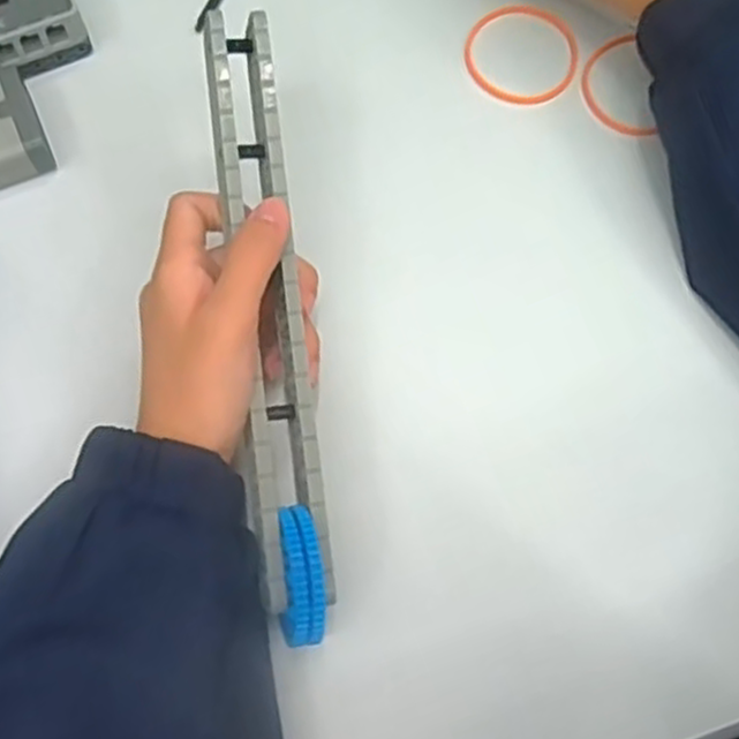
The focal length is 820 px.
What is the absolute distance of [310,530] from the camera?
30.7cm

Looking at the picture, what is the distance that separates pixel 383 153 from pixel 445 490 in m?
0.171

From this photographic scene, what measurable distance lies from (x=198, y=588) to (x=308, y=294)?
0.433 feet

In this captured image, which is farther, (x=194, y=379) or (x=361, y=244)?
(x=361, y=244)

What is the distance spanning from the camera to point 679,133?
394 millimetres

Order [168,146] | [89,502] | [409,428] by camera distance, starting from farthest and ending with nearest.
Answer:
[168,146] > [409,428] > [89,502]

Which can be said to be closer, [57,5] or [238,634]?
[238,634]

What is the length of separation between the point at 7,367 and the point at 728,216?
33.3cm

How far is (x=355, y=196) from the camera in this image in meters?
0.408

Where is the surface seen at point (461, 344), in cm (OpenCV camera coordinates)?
(4.1, -1.2, 38.2)

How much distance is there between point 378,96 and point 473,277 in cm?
11.5

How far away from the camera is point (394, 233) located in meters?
0.401

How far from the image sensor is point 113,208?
40.6 cm

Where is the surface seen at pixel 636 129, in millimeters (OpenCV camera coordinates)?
(132, -120, 426)

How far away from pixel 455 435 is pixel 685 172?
0.532ft

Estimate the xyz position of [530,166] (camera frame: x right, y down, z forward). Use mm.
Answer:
(79, -102, 421)

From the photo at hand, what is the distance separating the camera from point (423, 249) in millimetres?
399

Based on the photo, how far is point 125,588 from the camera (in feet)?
0.934

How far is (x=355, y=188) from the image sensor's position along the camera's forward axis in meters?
0.409

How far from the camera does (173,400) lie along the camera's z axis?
30.7 cm

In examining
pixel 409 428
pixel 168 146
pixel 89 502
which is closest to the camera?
pixel 89 502

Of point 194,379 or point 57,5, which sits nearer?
point 194,379

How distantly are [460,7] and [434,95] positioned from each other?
59mm
